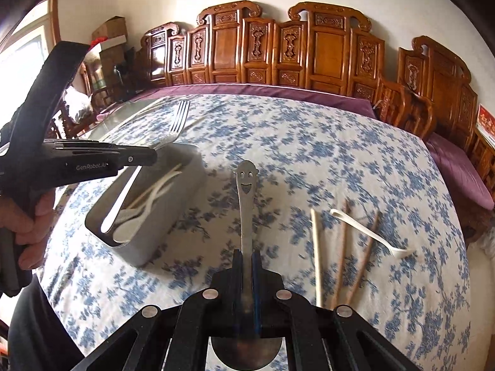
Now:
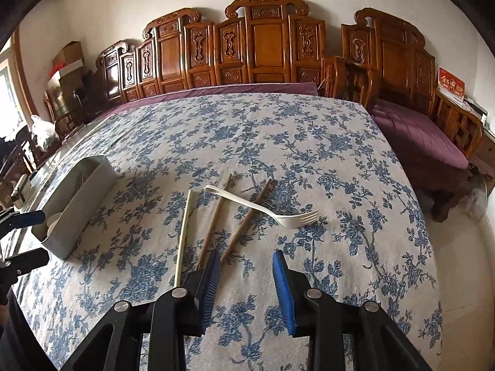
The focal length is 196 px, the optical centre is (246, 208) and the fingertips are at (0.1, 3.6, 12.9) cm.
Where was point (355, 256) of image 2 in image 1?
[432, 284]
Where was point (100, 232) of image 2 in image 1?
[200, 241]
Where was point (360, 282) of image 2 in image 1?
[434, 303]
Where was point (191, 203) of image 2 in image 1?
[317, 224]
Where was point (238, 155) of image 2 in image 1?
[345, 179]
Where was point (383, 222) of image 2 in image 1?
[446, 258]
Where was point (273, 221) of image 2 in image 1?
[386, 251]
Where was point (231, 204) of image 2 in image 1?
[352, 231]
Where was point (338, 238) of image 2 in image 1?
[423, 269]
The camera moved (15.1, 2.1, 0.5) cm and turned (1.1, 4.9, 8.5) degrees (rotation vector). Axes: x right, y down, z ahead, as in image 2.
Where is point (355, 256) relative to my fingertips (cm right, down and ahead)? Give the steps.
Same point in image 1: (432, 284)
Lens distortion: too large to triangulate
Depth by eye ~ 18.5 cm
Right of the camera ~ 12.0 cm
Down from the camera ~ 5.3 cm
Offset = (right, down, depth) - fingertips = (12.0, 5.3, 18.5) - (0.1, 3.6, 12.9) = (11.9, 1.7, 5.6) cm
Between the fingers? no
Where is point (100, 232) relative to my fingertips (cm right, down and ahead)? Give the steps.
Same point in image 1: (200, 241)
Lens distortion: too large to triangulate
Depth by eye ~ 24.1 cm
Right of the camera ~ -22.7 cm
Down from the camera ~ 3.8 cm
Offset = (right, down, depth) - fingertips = (-22.7, 3.8, 24.1) - (0.1, 3.6, 12.9) = (-22.8, 0.2, 11.2) cm
Between the fingers? no
